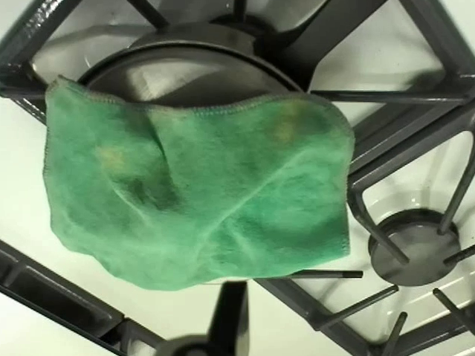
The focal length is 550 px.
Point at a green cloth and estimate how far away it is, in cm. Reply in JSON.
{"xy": [198, 189], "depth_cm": 28.0}
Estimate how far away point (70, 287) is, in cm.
52.4
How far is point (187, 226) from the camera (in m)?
0.288
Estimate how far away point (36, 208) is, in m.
0.463
